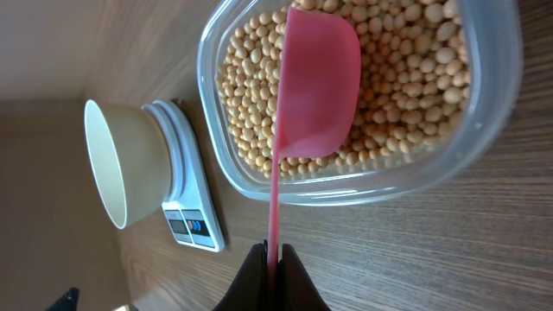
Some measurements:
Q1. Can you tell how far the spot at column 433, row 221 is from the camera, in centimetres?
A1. Measured from the camera, the spot at column 433, row 221 is 16.5 cm away.

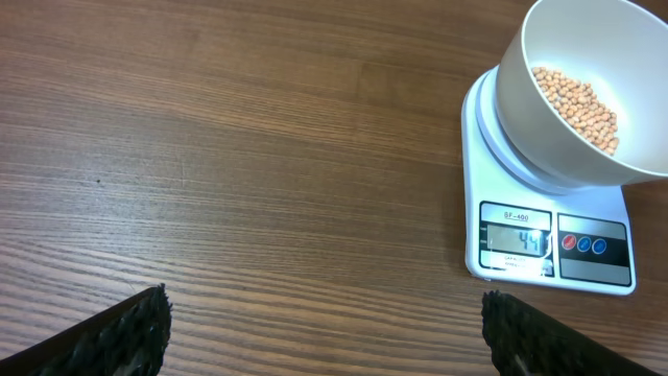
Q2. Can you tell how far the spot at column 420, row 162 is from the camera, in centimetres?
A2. Measured from the camera, the spot at column 420, row 162 is 31.2 cm away.

